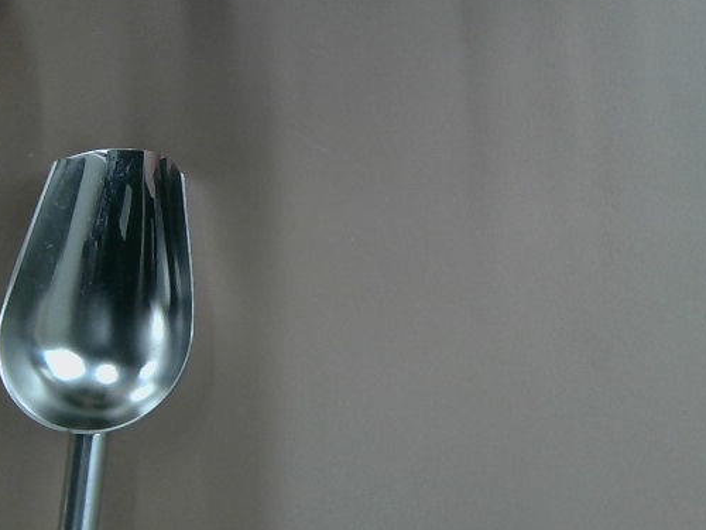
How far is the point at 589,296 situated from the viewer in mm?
357

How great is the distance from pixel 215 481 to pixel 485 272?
189 mm

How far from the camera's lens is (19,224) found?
36.5cm

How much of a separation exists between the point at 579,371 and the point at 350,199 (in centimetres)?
15.8

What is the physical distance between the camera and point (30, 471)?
0.373m

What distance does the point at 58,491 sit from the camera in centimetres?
37.3

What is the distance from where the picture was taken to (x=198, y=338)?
0.367m

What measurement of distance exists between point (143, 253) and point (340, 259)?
4.08 inches

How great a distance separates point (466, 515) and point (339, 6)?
290 millimetres

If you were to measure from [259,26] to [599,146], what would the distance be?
198 mm

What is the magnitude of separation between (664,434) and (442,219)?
0.563 feet

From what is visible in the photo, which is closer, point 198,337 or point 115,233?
point 115,233

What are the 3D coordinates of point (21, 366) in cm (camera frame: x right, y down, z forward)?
(-16.0, 4.9, 32.5)

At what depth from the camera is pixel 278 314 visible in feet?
1.195

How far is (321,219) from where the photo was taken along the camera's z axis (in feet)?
1.181

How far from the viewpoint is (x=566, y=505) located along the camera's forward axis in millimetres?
366

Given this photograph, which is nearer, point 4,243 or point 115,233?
point 115,233

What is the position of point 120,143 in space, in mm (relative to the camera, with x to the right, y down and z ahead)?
(-127, -67, 361)

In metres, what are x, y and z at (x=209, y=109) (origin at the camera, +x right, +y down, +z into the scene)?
(-0.079, -0.085, 0.358)

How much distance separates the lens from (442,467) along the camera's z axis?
0.367 m
